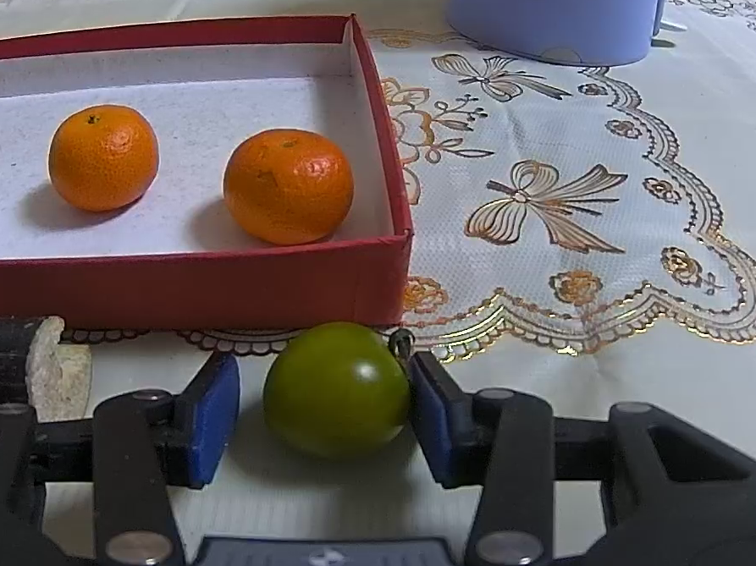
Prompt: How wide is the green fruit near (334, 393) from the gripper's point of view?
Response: 3.0 cm

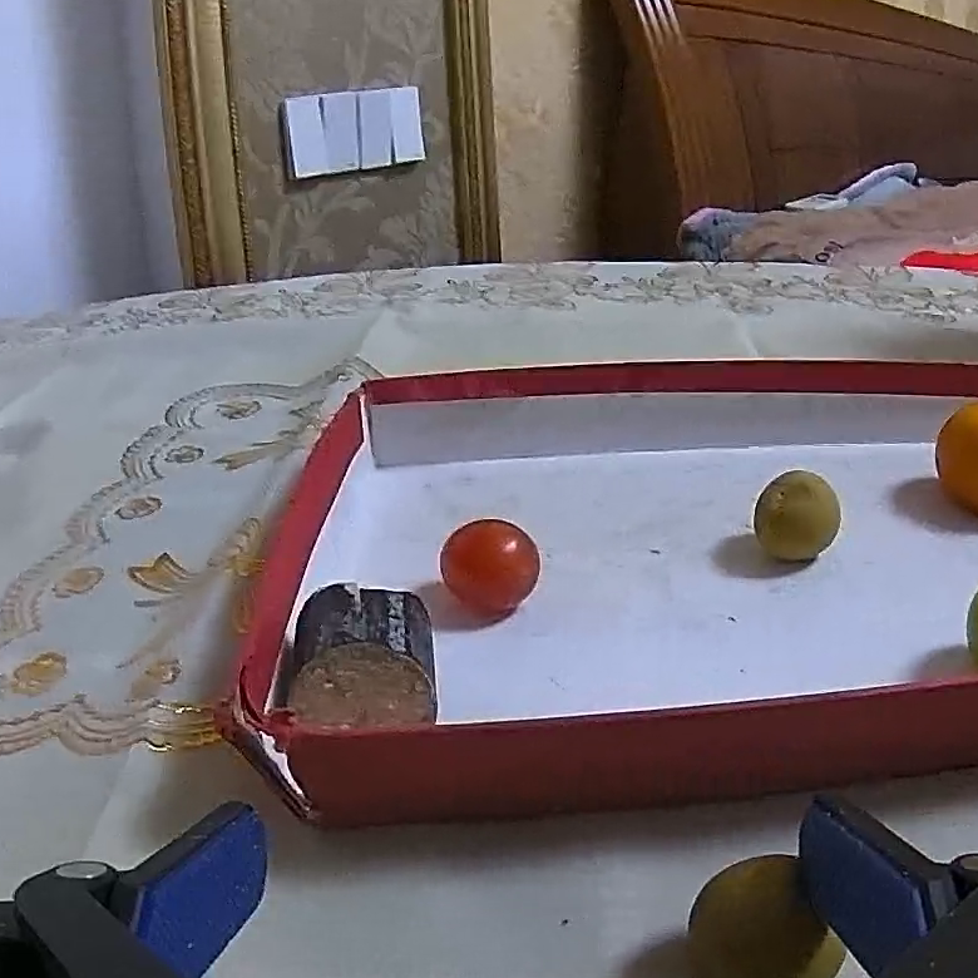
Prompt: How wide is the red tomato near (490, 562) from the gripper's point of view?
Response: 2.7 cm

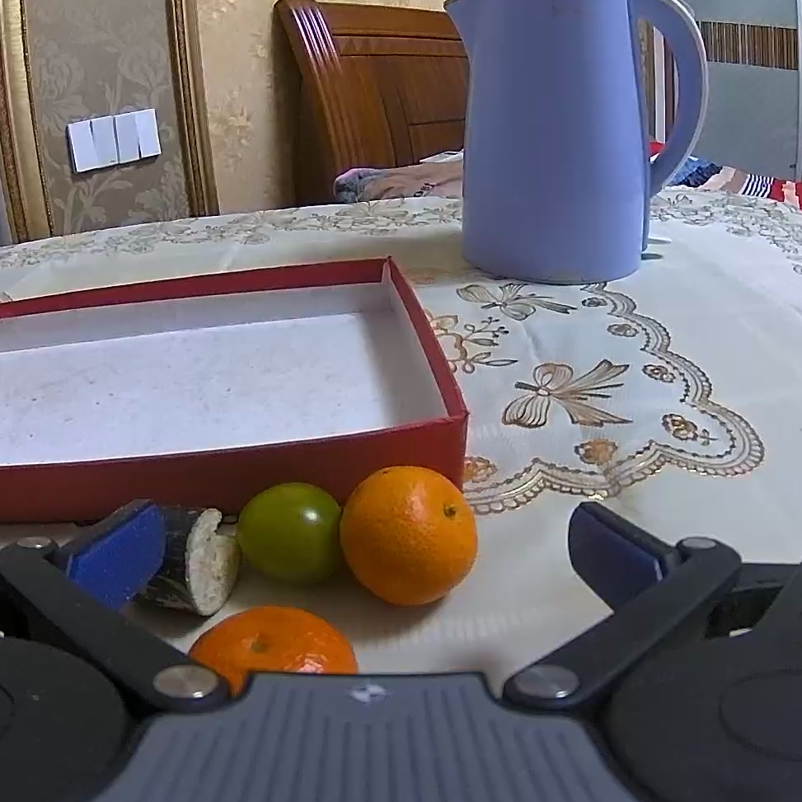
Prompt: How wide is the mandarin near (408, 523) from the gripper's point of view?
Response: 4.0 cm

